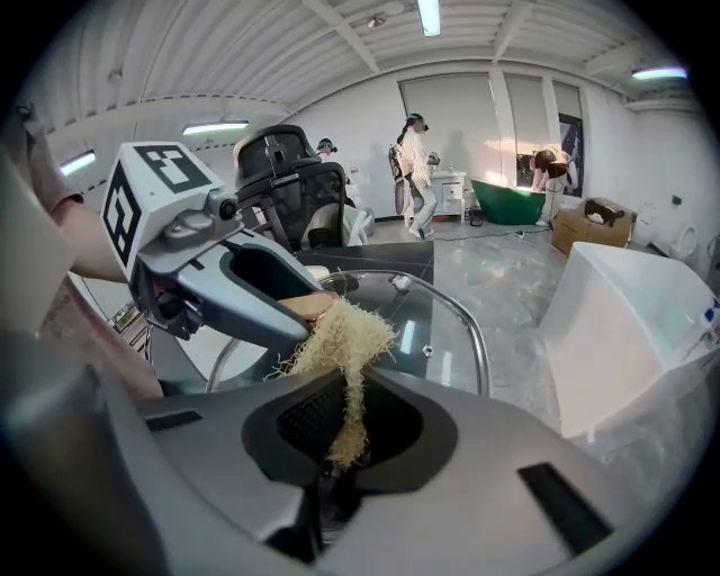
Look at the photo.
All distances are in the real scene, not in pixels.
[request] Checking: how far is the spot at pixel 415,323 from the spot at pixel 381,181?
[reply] About 3.34 m apart.
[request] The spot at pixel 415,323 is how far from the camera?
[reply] 0.18 m.
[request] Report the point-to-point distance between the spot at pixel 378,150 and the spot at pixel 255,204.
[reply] Close to 3.14 m.
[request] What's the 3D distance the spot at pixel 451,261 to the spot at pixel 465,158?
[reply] Around 2.13 m, point to point.
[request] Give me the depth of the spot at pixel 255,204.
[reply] I'd estimate 0.37 m.
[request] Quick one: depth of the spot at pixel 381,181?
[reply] 2.87 m.
